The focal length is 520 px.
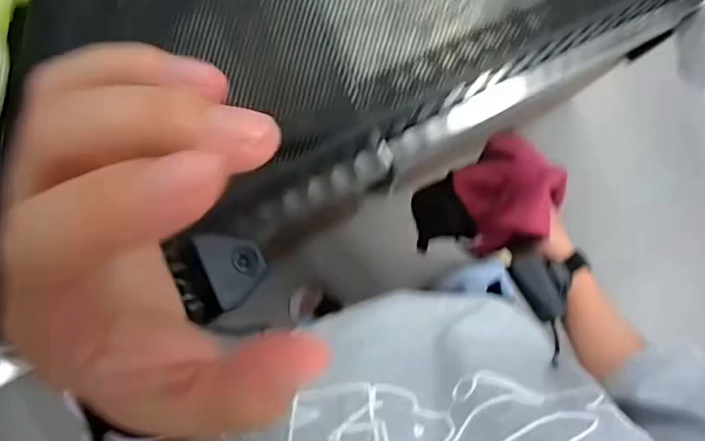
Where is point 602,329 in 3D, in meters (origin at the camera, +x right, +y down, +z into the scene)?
(0.221, 0.103, 0.426)

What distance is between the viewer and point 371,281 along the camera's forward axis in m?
1.362

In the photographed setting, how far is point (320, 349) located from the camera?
35.2 cm

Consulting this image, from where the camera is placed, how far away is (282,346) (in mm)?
355

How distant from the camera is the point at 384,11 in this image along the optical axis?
55.5 cm

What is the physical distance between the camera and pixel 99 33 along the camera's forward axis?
0.495 metres

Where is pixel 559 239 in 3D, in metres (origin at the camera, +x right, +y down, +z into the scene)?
(0.204, 0.021, 0.490)

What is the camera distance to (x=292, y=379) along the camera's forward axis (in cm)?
32.1

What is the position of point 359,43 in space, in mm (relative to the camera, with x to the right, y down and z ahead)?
(4, -196, 560)

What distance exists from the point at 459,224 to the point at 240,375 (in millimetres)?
322

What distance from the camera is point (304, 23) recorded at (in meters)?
0.544

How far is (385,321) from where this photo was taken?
0.386 meters

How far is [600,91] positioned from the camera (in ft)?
4.236
